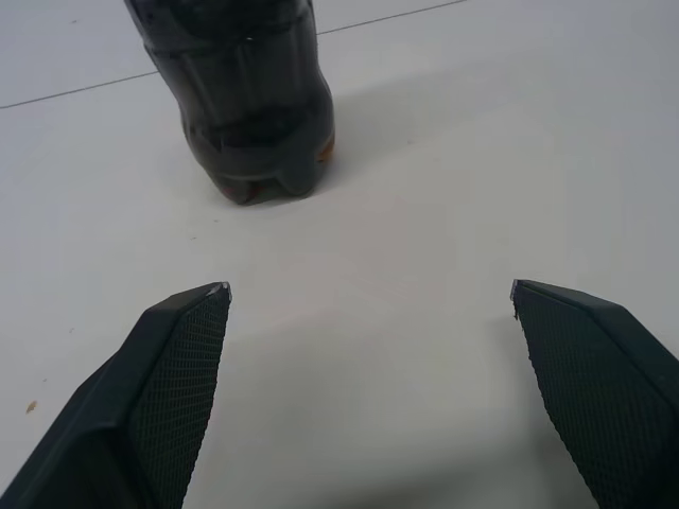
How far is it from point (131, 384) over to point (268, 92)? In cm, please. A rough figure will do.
Point (131, 384) and point (268, 92) sit about 11 centimeters from each other.
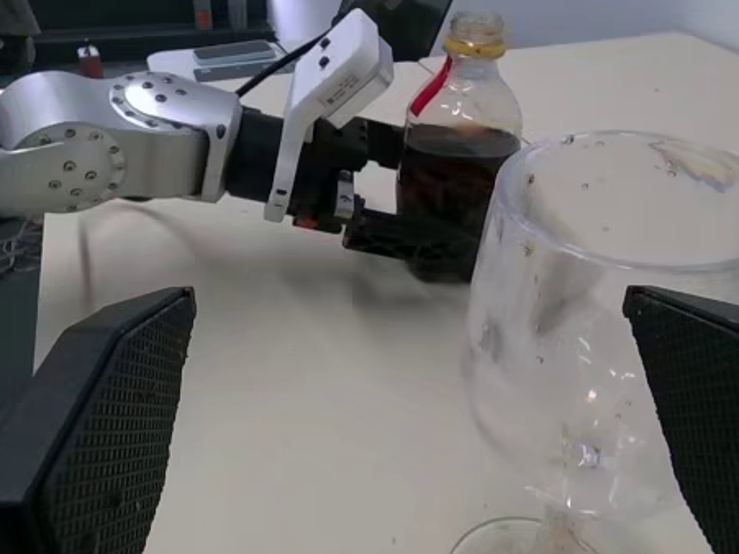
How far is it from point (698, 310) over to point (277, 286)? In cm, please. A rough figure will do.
Point (698, 310) and point (277, 286) sit about 31 centimeters from each other.
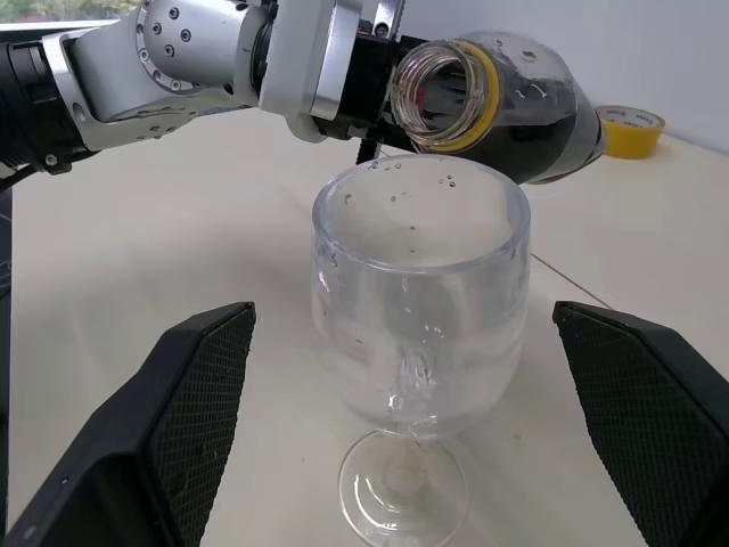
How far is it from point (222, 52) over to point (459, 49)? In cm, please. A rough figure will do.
Point (222, 52) and point (459, 49) sit about 12 centimeters from each other.
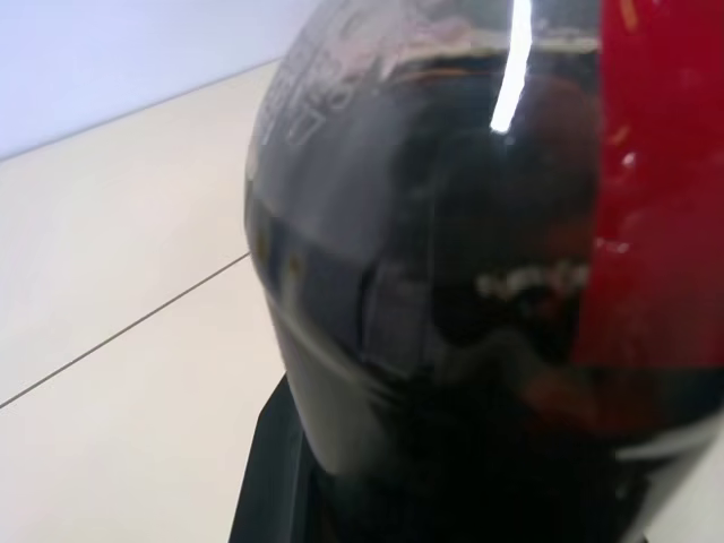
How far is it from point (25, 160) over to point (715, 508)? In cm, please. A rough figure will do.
Point (25, 160) and point (715, 508) sit about 61 centimeters from each other.
